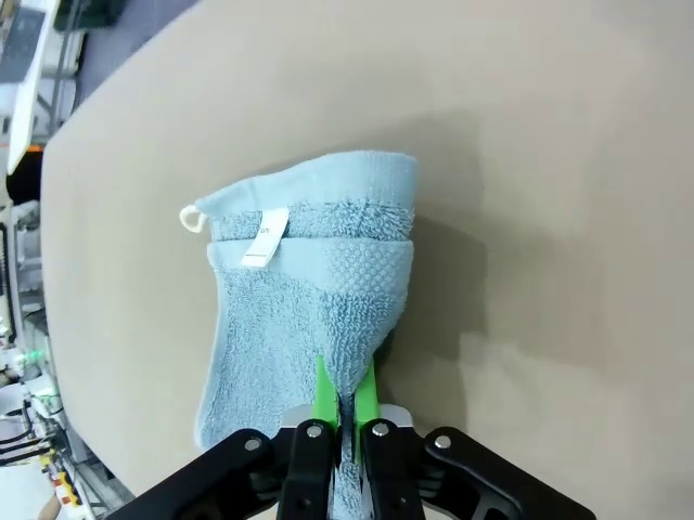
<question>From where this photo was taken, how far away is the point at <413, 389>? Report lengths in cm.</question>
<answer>About 19 cm</answer>
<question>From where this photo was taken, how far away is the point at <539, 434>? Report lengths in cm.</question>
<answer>About 15 cm</answer>
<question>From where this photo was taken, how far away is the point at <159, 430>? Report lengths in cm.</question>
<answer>About 36 cm</answer>
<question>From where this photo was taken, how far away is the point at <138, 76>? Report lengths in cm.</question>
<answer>About 33 cm</answer>
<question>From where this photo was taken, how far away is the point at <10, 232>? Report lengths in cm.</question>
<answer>About 106 cm</answer>
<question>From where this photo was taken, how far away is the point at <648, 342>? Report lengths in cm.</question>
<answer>About 12 cm</answer>
